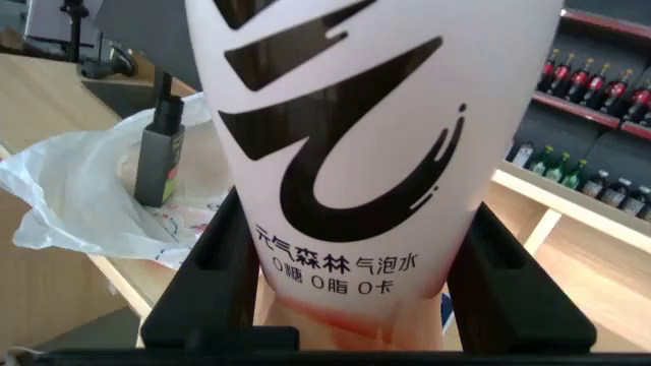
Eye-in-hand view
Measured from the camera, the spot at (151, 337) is 64 millimetres away.
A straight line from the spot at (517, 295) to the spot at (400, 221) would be 33 millimetres long.
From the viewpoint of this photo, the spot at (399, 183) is 62 millimetres away.
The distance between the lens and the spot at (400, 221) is 68 millimetres.
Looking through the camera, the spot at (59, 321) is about 1147 millimetres away.
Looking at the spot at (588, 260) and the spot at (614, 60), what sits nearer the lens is the spot at (588, 260).
